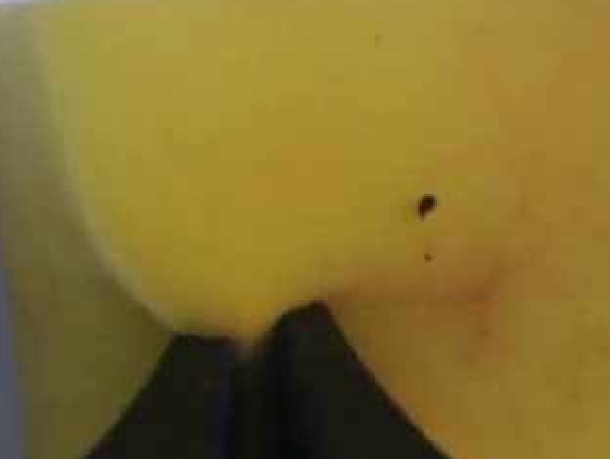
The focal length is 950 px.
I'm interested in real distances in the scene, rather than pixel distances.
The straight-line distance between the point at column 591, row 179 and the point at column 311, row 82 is 4 centimetres.
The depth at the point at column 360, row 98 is 12 centimetres.
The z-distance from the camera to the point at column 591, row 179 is 13 centimetres.
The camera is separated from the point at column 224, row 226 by 12 centimetres.
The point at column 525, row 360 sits 13 centimetres from the camera.
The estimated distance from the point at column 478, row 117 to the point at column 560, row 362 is 3 centimetres.
